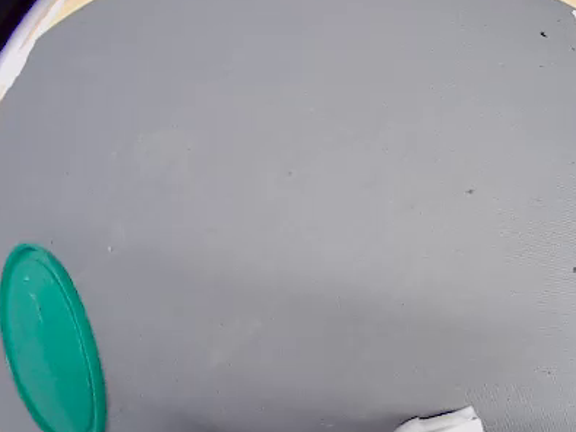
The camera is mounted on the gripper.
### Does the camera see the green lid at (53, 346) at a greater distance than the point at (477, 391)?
Yes

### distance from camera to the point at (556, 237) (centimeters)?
~8.7 cm

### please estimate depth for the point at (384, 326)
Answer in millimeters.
~94 mm

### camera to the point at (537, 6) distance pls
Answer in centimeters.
~9.5 cm

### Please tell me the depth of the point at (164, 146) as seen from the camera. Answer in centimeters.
~11.2 cm

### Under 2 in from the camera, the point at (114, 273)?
No

